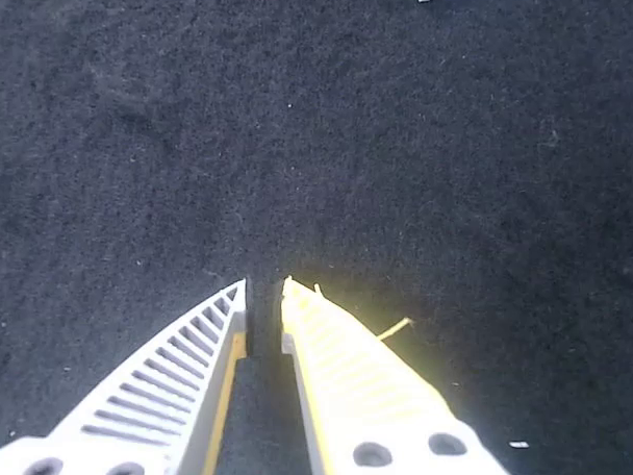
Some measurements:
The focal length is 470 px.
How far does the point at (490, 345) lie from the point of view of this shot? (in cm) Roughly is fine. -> About 13 centimeters
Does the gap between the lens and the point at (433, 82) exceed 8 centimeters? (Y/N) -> Y
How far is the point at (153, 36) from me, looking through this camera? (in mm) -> About 159 millimeters
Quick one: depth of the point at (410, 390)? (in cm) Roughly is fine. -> About 9 centimeters
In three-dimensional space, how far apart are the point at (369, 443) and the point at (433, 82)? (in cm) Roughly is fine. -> About 11 centimeters
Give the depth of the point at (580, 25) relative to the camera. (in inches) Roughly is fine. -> About 6 inches
